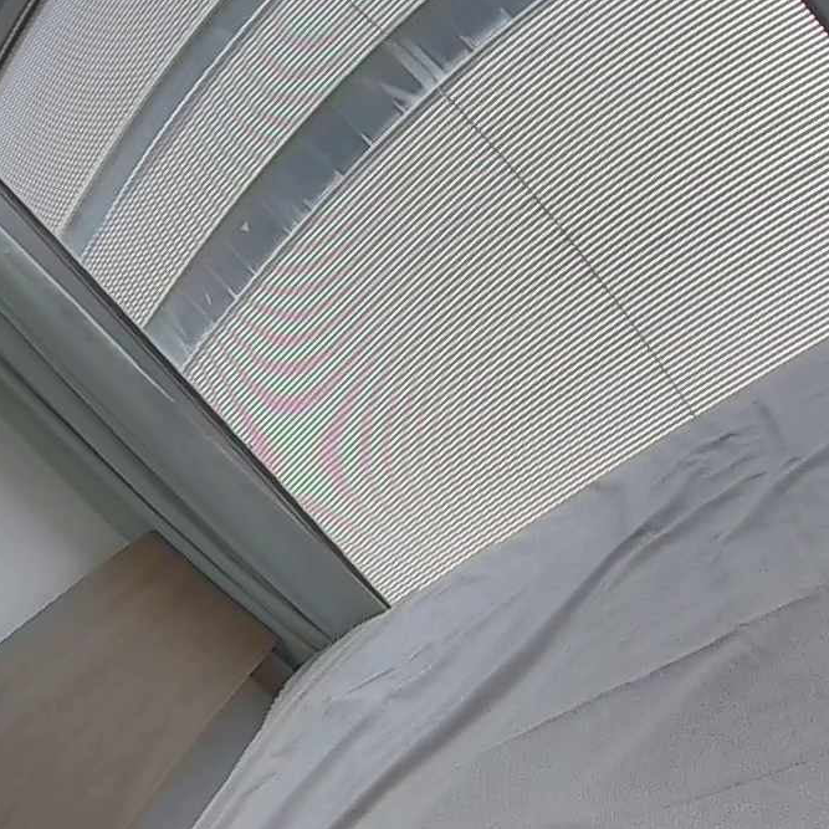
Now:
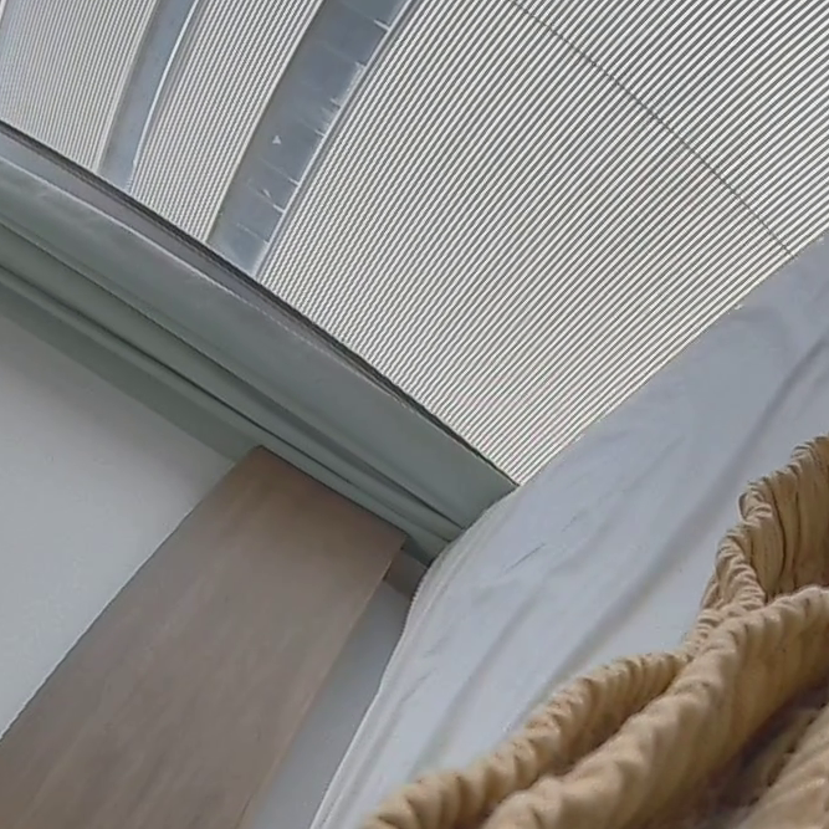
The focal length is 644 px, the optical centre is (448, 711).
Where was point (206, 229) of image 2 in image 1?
[149, 312]
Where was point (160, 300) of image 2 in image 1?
[89, 377]
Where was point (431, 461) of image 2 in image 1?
[312, 575]
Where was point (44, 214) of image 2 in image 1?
[2, 269]
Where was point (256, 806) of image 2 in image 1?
out of view
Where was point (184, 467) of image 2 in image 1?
[80, 538]
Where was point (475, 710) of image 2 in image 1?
[303, 811]
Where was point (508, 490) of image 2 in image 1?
[380, 611]
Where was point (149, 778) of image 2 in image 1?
out of view
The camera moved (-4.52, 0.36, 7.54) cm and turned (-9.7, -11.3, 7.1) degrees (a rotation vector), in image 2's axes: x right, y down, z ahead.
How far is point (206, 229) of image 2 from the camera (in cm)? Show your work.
Match in image 1: (149, 312)
Lens distortion: too large to triangulate
Estimated depth: about 106.5 cm
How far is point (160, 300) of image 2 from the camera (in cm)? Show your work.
Match in image 1: (89, 377)
Lens distortion: too large to triangulate
Estimated depth: about 103.6 cm
